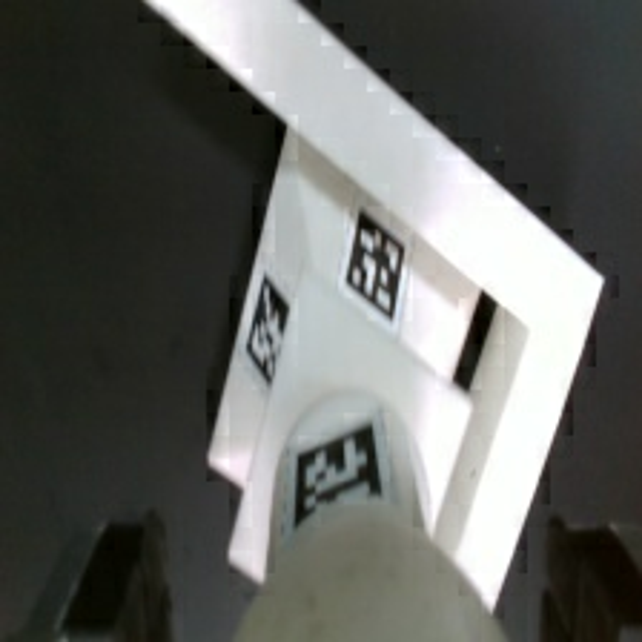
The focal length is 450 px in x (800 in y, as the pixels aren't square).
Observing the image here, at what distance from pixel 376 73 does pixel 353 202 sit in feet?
0.102

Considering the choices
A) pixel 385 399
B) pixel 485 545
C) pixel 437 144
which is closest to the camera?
pixel 385 399

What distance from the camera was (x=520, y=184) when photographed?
0.186 metres

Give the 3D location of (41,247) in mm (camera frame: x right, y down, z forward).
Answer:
(-118, -16, 188)

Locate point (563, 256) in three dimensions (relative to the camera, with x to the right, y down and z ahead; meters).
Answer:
(0.085, -0.012, 0.163)

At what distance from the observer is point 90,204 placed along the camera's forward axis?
18.6 centimetres

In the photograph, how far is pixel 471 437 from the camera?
0.191 meters

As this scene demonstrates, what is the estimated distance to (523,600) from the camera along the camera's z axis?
8.40 inches

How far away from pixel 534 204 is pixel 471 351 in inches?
1.66

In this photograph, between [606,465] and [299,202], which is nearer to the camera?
[299,202]

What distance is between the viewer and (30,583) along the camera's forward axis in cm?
20.9

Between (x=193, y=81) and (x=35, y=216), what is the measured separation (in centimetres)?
7.3

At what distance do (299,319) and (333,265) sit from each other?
0.043m

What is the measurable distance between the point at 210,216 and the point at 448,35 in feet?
0.340

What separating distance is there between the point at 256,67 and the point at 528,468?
131mm

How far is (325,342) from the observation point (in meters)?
0.132

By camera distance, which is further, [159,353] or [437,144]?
[159,353]

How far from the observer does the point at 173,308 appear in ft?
0.630

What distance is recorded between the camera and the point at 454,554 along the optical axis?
185mm

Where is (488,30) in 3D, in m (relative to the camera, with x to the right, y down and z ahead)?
(0.064, -0.063, 0.178)

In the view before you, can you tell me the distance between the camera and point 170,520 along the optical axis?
0.206 metres

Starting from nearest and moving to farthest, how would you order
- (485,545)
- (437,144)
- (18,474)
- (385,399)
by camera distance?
(385,399)
(437,144)
(485,545)
(18,474)
